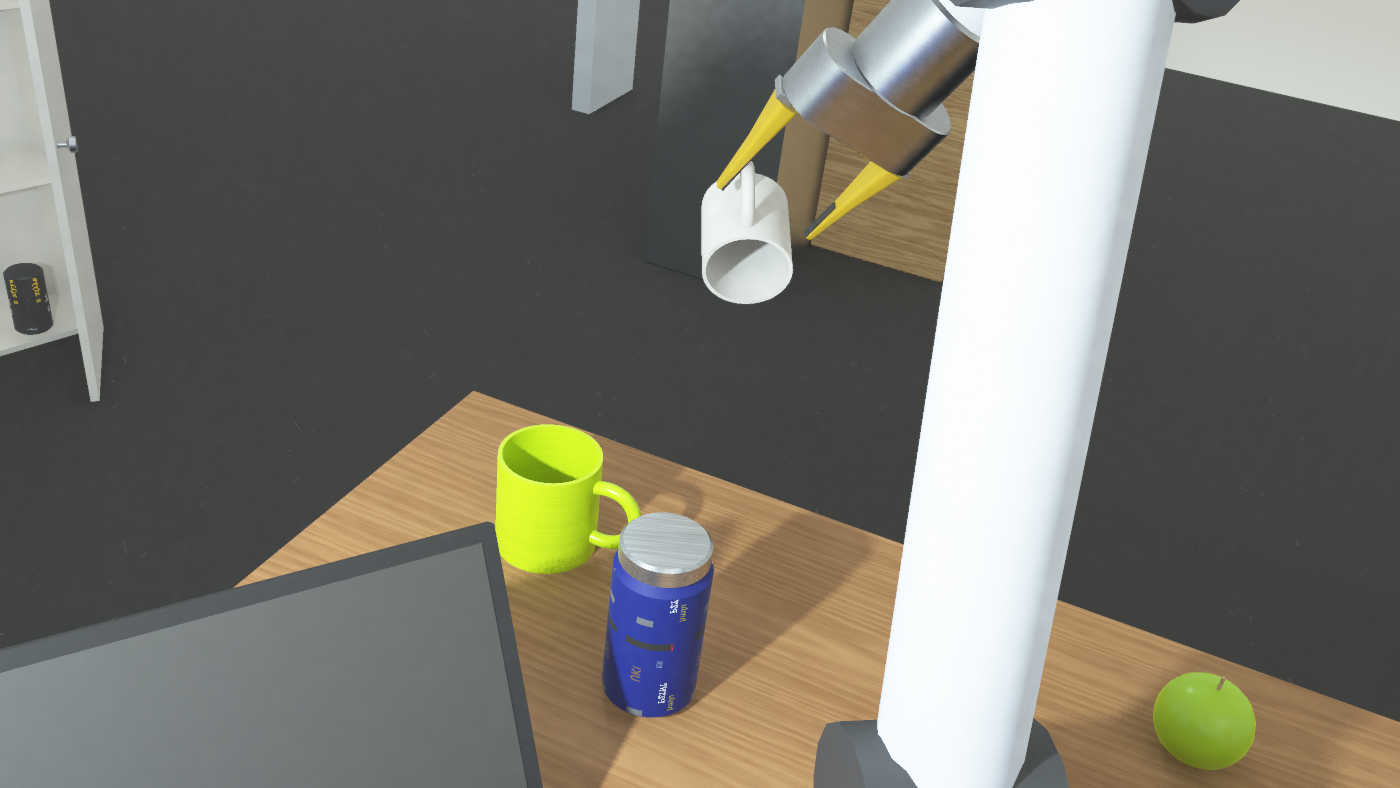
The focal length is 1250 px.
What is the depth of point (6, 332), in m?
2.342
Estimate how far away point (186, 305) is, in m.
2.517
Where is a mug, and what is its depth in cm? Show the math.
Location: (746, 259)
Edges: (702, 232), (789, 232)
Size in the image = 789 - 702 = 87 px
True size ~ 6.6 cm
Depth = focal length * true size / size in the image = 1250 * 6.6 / 87 = 94.8 cm
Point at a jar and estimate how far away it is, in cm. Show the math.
Location: (657, 614)
Edges: (644, 716), (670, 513)
Size in the image = sqrt((670 - 644)**2 + (716 - 513)**2) = 205 px
True size ~ 13.2 cm
Depth = focal length * true size / size in the image = 1250 * 13.2 / 205 = 80.5 cm
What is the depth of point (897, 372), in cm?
261.2
